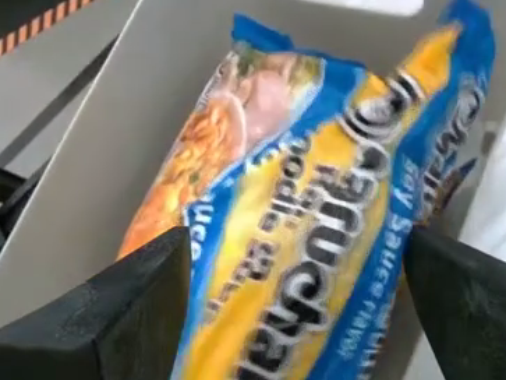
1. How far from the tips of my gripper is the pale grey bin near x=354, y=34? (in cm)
Estimated at 10.1 centimeters.
